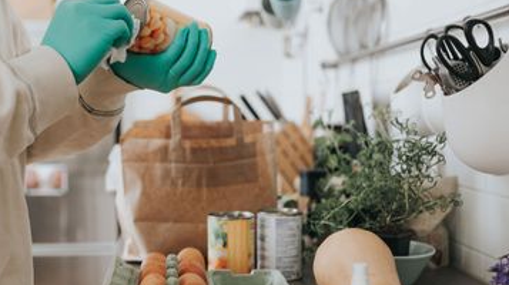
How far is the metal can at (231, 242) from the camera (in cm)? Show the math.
Edges: (235, 211), (235, 273)
Physical span across the line of sight ~ 11.4 cm
Span in pixels = 273 - 211 = 62 px
Focal length ~ 620 px
Depth = focal length * physical span / span in pixels = 620 * 11.4 / 62 = 114.0 cm
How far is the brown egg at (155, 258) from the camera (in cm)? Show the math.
Edges: (142, 260), (166, 259)
Physical span across the line of sight ~ 4.4 cm
Span in pixels = sqrt((166 - 142)**2 + (260 - 259)**2) = 24 px
Depth = focal length * physical span / span in pixels = 620 * 4.4 / 24 = 113.7 cm
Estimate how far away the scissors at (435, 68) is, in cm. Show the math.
Edges: (434, 33), (444, 95)
Physical span across the line of sight ~ 9.8 cm
Span in pixels = sqrt((444 - 434)**2 + (95 - 33)**2) = 63 px
Depth = focal length * physical span / span in pixels = 620 * 9.8 / 63 = 96.4 cm
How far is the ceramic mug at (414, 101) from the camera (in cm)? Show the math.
Edges: (418, 69), (418, 130)
Physical span across the line of sight ~ 11.6 cm
Span in pixels = 130 - 69 = 61 px
Depth = focal length * physical span / span in pixels = 620 * 11.6 / 61 = 117.9 cm
